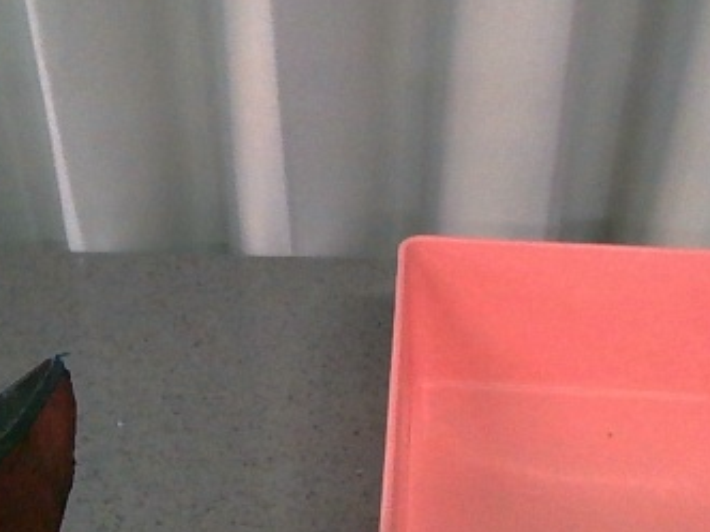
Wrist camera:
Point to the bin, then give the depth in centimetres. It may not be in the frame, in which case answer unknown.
621,483, 47.9 cm
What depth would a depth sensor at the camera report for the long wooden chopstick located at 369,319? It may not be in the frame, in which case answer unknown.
unknown
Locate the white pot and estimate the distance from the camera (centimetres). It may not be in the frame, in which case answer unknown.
unknown
